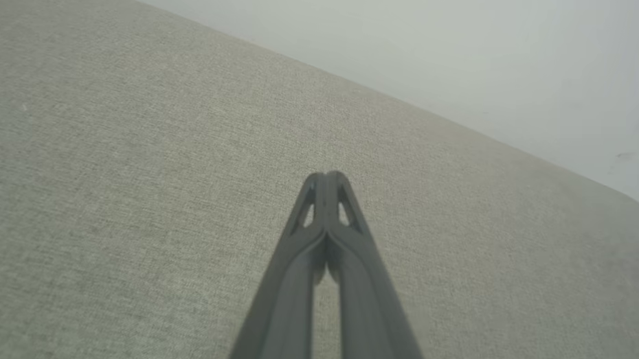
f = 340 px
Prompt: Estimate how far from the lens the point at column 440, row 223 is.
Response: 28.6 cm

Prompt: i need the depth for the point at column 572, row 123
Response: 67.0 cm

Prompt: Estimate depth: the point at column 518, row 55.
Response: 58.3 cm

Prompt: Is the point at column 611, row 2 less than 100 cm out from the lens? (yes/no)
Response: yes

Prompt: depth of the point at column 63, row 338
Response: 14.9 cm

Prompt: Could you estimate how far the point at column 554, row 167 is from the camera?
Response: 49.9 cm

